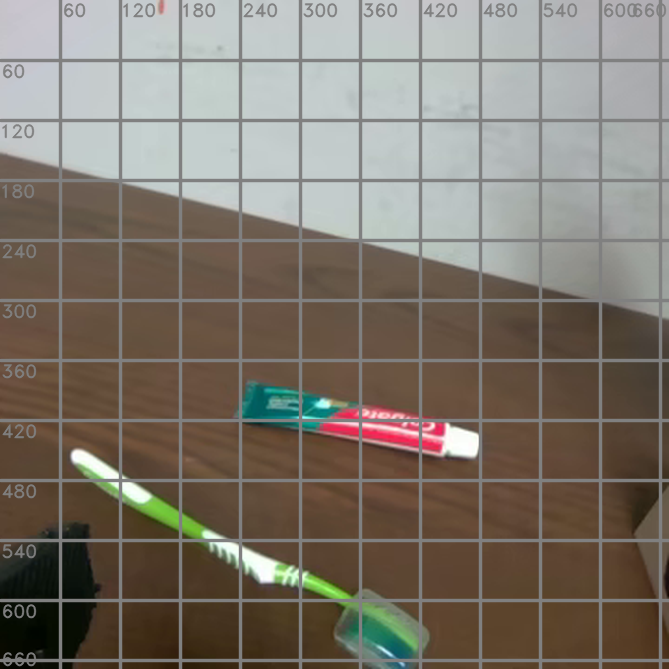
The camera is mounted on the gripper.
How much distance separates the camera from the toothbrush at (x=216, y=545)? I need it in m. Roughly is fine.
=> 0.28 metres
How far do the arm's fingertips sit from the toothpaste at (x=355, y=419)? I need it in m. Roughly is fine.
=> 0.27 metres
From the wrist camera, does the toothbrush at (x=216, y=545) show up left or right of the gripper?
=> left
